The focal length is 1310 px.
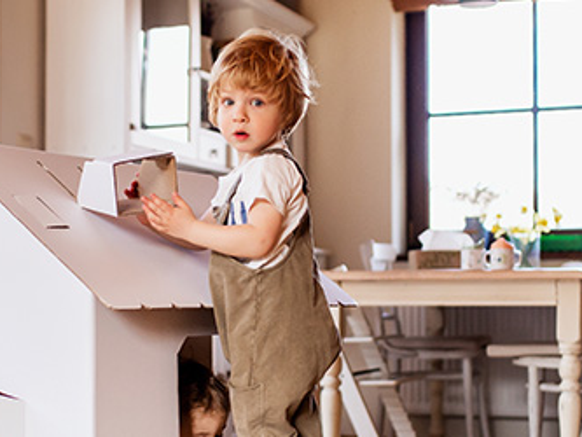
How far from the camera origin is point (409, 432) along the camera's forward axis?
14.9ft

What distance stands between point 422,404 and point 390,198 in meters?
0.91

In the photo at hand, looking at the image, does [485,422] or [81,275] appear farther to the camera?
[485,422]

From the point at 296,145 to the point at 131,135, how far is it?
6.06 feet

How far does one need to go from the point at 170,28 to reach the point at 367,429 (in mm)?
1449

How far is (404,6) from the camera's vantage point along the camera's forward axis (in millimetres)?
5709

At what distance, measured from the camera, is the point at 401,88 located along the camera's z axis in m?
5.92

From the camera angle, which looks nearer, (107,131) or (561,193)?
(107,131)

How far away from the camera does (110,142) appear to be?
390 cm

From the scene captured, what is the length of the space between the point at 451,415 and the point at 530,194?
102 centimetres

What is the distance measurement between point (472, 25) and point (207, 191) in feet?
13.3

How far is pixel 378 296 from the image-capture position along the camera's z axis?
3862 mm

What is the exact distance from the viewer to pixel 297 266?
1.71m

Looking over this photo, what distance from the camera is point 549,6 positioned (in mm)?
5781

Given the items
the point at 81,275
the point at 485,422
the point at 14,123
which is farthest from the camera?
the point at 485,422

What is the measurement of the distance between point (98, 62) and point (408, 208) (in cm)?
237

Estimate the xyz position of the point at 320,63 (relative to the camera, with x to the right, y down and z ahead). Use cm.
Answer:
(13, -69, 586)

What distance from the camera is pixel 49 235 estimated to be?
1553 millimetres

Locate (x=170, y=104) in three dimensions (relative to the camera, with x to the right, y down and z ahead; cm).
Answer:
(-39, -37, 426)

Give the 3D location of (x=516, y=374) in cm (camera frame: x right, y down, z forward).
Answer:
(97, 67, 567)

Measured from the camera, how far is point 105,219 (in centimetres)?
170

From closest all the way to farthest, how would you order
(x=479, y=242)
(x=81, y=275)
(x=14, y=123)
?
1. (x=81, y=275)
2. (x=14, y=123)
3. (x=479, y=242)

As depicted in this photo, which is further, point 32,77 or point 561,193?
point 561,193
